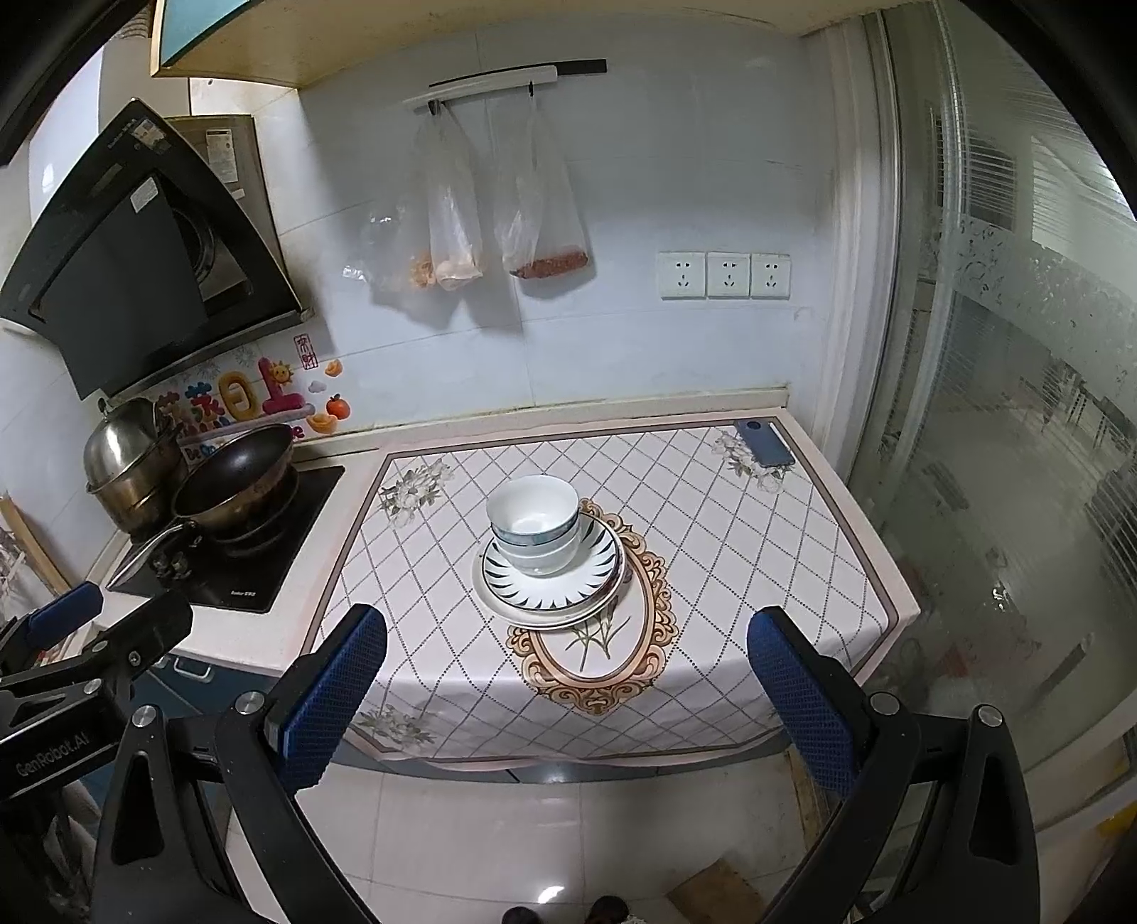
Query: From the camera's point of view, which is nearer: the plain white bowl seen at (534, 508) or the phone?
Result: the plain white bowl
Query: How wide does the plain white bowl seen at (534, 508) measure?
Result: 4.5 in
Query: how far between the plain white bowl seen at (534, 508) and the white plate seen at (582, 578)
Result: 4.4 in
